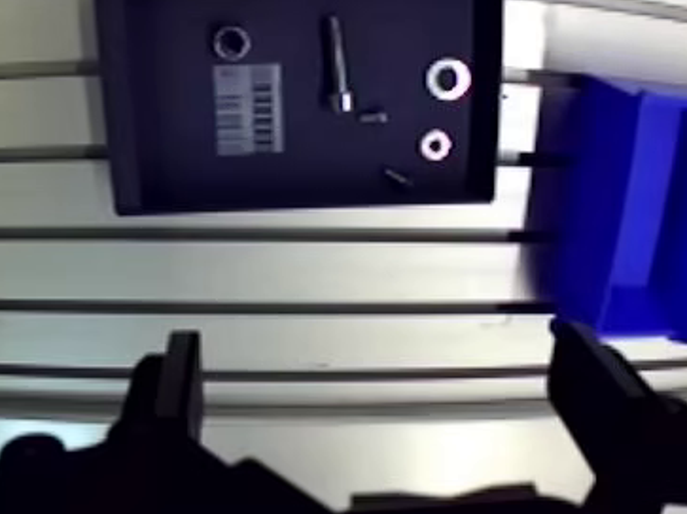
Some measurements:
<question>What length does the label have?</question>
<answer>5.1 centimeters</answer>
<question>In this image, is the label narrower than 2 centimeters? Yes or no?</question>
<answer>no</answer>
<question>Depth to the dark tray, please.</question>
<answer>39.8 centimeters</answer>
